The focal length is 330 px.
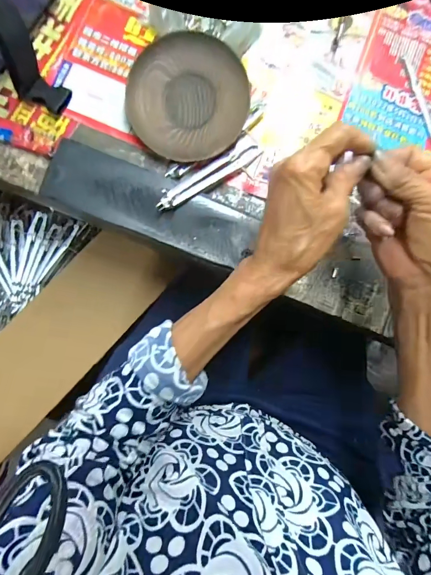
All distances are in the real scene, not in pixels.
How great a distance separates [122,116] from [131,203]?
9.6 centimetres

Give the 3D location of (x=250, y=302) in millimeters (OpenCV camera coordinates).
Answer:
(24, 10, 229)

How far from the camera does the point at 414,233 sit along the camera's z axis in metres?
0.23

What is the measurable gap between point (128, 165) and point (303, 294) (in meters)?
0.21

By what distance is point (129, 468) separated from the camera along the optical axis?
9.70 inches

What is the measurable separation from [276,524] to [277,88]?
39.0 cm

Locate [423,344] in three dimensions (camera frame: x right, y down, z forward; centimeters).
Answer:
(15.8, 4.3, 25.0)

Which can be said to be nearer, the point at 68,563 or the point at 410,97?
the point at 68,563

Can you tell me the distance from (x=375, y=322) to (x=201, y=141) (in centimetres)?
24.7

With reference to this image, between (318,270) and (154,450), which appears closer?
(154,450)

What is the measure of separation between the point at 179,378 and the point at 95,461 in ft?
0.25

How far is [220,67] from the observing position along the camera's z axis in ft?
1.04

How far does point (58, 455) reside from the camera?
0.22 metres

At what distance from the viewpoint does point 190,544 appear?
0.20 m

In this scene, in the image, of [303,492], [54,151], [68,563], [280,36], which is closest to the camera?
[68,563]

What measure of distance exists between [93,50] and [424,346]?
0.41 m

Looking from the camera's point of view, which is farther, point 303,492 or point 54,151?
point 54,151

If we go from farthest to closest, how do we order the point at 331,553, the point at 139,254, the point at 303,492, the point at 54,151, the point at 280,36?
the point at 139,254 → the point at 280,36 → the point at 54,151 → the point at 303,492 → the point at 331,553

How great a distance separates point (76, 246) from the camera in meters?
0.53

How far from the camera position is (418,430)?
0.861 ft

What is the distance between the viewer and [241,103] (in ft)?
1.03

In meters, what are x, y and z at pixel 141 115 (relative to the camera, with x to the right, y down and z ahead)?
(-0.072, -0.167, 0.319)

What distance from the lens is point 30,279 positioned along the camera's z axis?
1.679 feet
